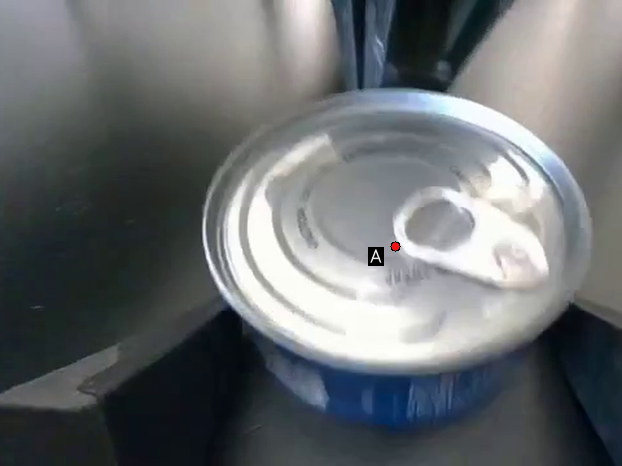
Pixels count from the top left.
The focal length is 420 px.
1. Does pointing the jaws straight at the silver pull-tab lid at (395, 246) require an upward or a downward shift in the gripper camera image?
Up.
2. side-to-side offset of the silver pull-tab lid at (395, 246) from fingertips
3 millimetres left.
